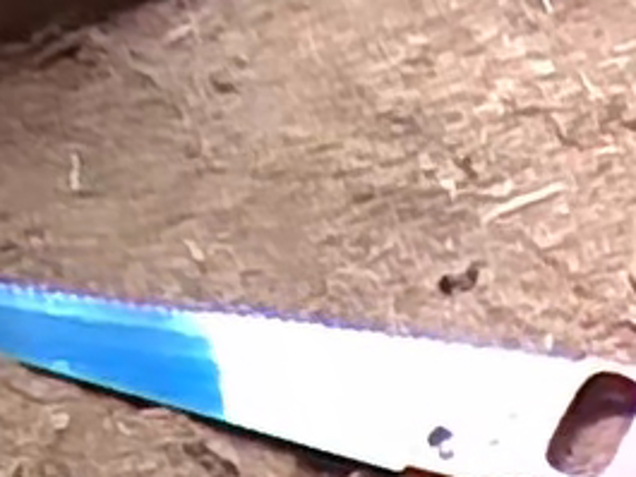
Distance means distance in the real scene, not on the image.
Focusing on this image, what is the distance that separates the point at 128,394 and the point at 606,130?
34.0 cm

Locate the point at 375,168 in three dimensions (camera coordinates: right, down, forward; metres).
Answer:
(0.035, -0.042, 0.927)

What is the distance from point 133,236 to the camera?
886 mm

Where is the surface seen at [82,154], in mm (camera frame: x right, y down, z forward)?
(-139, -50, 941)

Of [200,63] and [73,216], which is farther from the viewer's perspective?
[200,63]

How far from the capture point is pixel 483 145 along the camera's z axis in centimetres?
94.0

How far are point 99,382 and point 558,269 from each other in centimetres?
25.9

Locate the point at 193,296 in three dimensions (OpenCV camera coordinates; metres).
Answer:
(-0.068, 0.032, 0.853)

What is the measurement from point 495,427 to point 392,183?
203mm

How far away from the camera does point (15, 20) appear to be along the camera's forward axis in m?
1.017

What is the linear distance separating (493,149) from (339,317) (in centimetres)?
17.1

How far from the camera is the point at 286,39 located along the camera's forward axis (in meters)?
1.014

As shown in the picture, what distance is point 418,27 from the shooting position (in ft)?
3.353

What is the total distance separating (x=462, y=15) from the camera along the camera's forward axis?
1027mm

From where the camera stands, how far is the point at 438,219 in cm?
89.9

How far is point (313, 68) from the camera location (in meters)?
0.994

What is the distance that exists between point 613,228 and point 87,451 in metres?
0.323

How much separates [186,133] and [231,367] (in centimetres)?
19.8

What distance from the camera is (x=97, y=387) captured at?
2.683 feet
